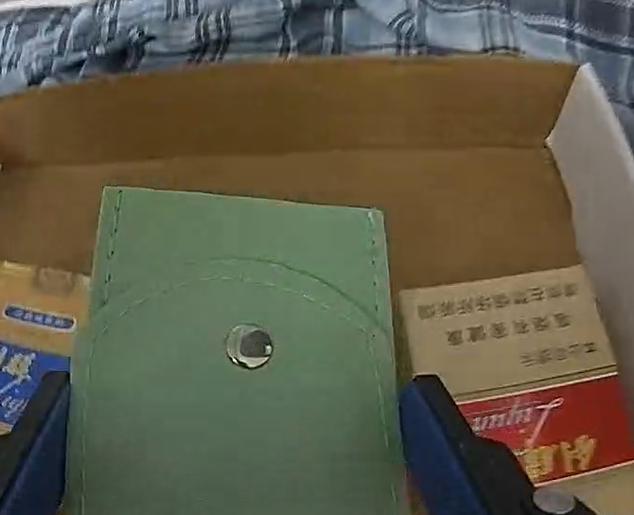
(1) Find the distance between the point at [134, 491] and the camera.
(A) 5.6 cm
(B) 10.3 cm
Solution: (B)
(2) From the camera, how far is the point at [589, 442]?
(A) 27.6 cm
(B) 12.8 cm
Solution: (B)
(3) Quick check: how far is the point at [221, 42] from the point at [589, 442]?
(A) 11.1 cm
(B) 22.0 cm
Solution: (B)
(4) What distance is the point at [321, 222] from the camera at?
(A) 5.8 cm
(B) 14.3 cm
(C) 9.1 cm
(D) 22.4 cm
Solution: (B)
